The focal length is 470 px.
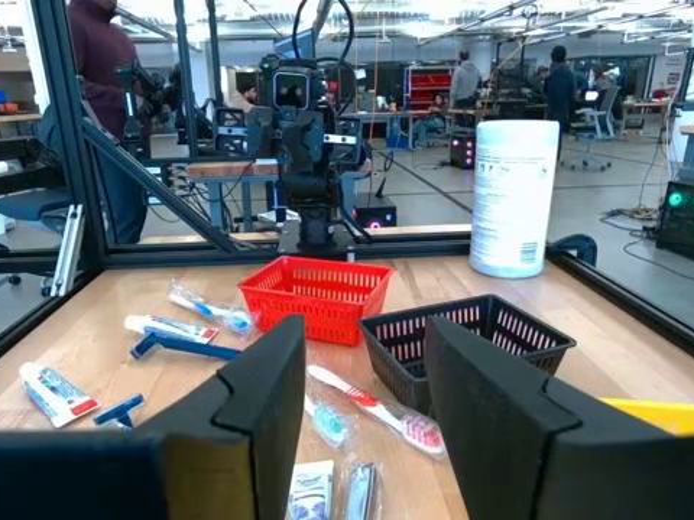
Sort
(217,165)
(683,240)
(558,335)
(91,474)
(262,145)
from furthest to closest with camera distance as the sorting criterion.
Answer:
1. (683,240)
2. (217,165)
3. (262,145)
4. (558,335)
5. (91,474)

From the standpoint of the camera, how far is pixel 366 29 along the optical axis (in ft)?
15.17

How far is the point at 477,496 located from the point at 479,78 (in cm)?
520.7

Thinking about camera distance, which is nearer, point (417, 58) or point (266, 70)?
point (266, 70)

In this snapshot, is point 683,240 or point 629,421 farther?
point 683,240

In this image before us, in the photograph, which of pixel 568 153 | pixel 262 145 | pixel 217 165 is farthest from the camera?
pixel 568 153

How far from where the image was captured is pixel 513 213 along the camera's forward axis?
648mm

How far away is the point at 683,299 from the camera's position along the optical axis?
2.54 m

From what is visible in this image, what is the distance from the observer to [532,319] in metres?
0.44

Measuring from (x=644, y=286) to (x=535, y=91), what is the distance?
8.863 feet

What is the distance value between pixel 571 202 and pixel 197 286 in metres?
4.14

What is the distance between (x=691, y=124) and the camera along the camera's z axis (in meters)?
3.42

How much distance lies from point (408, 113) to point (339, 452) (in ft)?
15.67

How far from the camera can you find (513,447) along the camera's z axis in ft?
0.22

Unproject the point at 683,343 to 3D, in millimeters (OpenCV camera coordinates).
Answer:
(339, 84, 485)

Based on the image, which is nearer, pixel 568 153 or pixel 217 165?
pixel 217 165

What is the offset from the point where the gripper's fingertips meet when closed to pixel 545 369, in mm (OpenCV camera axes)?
(157, 72, 282)

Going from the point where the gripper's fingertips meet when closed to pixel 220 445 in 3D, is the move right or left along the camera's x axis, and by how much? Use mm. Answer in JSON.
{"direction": "left", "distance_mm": 18}

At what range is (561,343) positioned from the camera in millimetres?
406

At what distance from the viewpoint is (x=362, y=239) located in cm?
80.6

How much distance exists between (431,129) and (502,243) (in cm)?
461.7

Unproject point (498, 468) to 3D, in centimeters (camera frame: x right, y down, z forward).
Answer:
(2.3, 3.2, 7.4)

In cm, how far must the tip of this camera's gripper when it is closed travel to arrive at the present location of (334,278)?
48.8

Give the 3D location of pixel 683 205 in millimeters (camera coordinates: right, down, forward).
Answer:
(2215, -359, 3168)

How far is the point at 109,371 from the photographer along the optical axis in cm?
45.7

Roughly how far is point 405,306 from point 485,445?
52.0cm

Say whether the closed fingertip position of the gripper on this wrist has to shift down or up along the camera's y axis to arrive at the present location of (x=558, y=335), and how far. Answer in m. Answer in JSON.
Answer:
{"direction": "down", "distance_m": 0.048}
